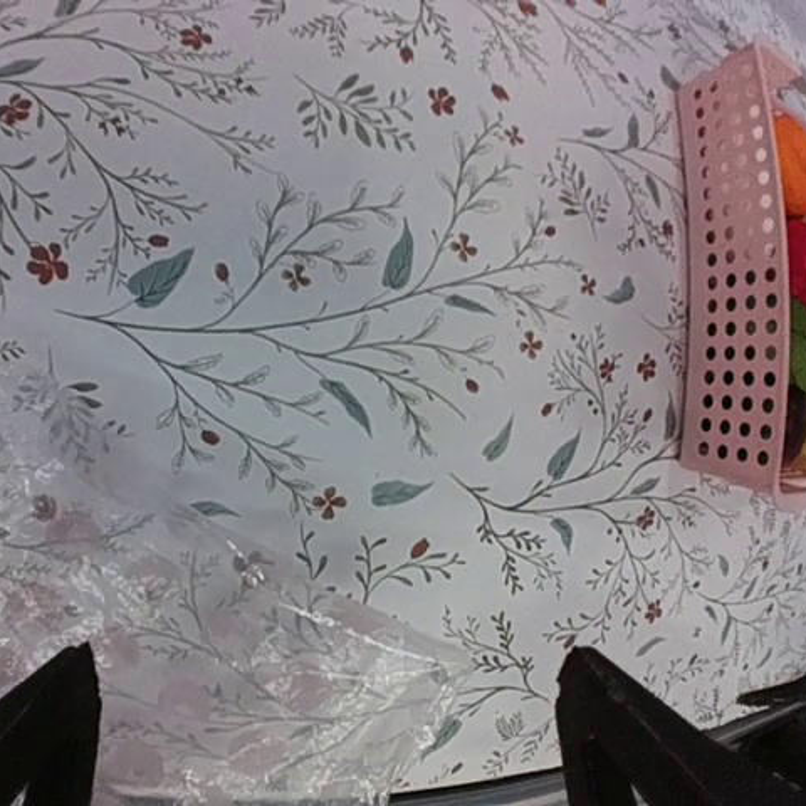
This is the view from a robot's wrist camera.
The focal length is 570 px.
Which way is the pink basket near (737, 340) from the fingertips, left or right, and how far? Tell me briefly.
About 24.2cm right.
